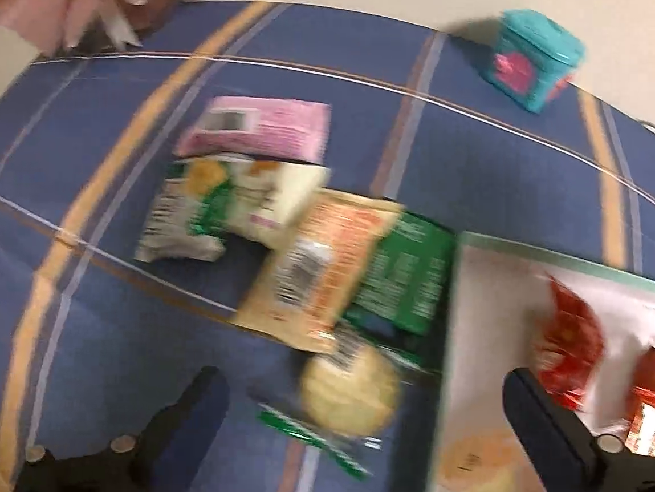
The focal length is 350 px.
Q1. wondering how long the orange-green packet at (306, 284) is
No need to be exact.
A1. 9 centimeters

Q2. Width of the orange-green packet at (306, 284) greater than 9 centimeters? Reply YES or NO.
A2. NO

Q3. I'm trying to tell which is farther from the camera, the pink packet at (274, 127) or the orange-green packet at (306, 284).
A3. the pink packet

